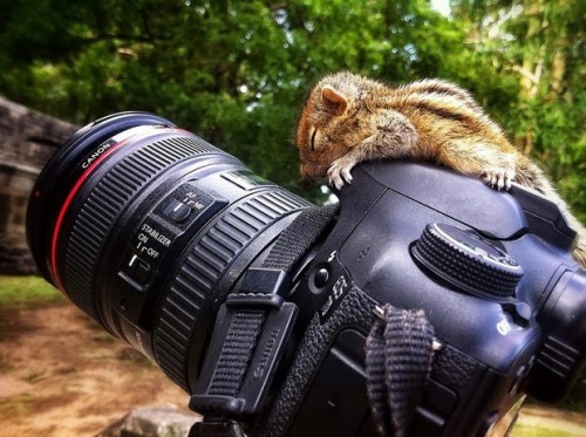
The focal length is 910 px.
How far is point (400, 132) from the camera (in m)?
0.34
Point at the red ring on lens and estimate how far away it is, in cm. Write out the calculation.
Pixel: (67, 207)
Edges: (55, 284), (124, 138)
Size in the image = √((124 - 55)² + (284 - 138)²) = 161 px
True size ≈ 6.3 cm
Distance from the camera = focal length × true size / size in the image = 910 × 6.3 / 161 = 35.6 cm
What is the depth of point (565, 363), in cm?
26.4
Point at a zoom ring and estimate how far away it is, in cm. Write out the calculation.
Pixel: (210, 275)
Edges: (156, 357), (271, 191)
Size in the image = √((271 - 156)² + (357 - 191)²) = 202 px
True size ≈ 7.1 cm
Distance from the camera = focal length × true size / size in the image = 910 × 7.1 / 202 = 32.0 cm
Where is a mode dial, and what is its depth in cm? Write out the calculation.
Pixel: (467, 261)
Edges: (418, 239), (516, 284)
Size in the image = √((516 - 418)² + (284 - 239)²) = 108 px
True size ≈ 3.0 cm
Distance from the camera = focal length × true size / size in the image = 910 × 3.0 / 108 = 25.3 cm
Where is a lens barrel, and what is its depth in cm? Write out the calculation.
Pixel: (151, 232)
Edges: (53, 157), (229, 291)
Size in the image = √((229 - 53)² + (291 - 157)²) = 221 px
True size ≈ 8.3 cm
Distance from the camera = focal length × true size / size in the image = 910 × 8.3 / 221 = 34.2 cm
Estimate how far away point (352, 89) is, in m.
0.40
